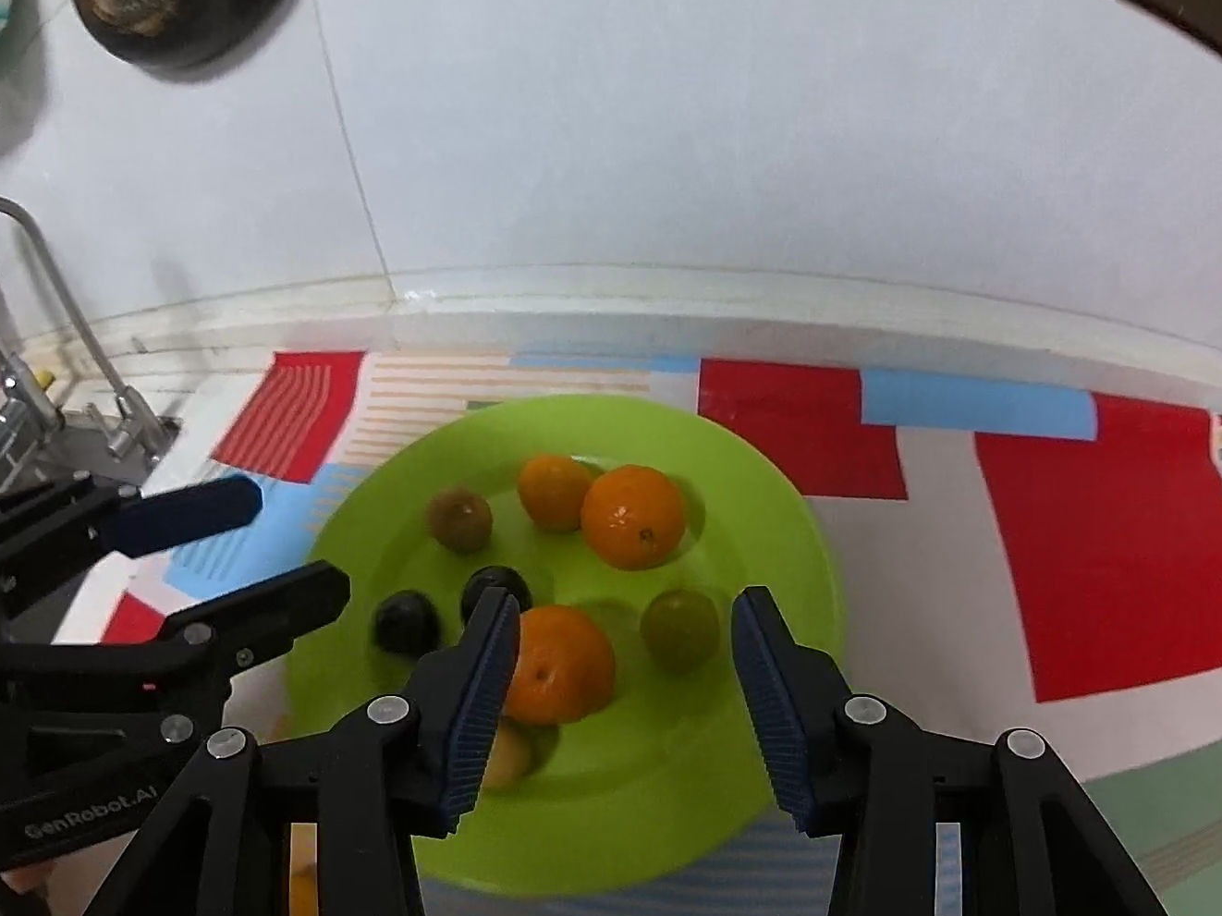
- Trimming the picture strip by strip from its top, does the green fruit located at (680, 623) survive longer than the faucet?
- Yes.
- If the picture were mirrored top-to-bottom, would the green fruit located at (680, 623) then sit nearer the top edge than the faucet?
- Yes.
- If the faucet is ranked as less distant from the camera than the green fruit located at (680, 623), is that ranking wrong or correct?
- Wrong.
- To fix the centring error on the faucet, should the camera be rotated right or left?
- Left.
